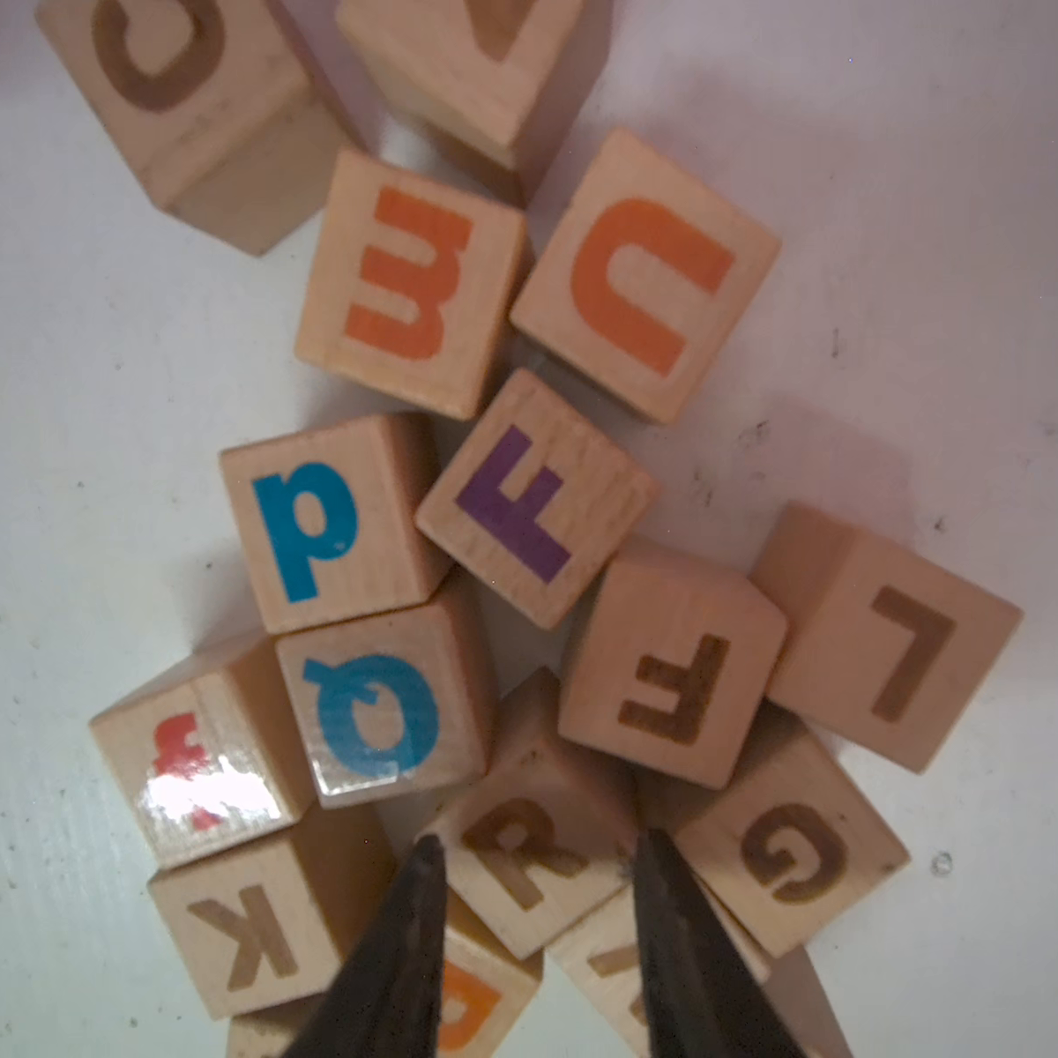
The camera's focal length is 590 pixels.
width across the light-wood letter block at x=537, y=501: 2.9 centimeters.
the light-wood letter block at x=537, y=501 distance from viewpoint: 9.5 centimeters.
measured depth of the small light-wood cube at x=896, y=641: 9.5 centimeters.
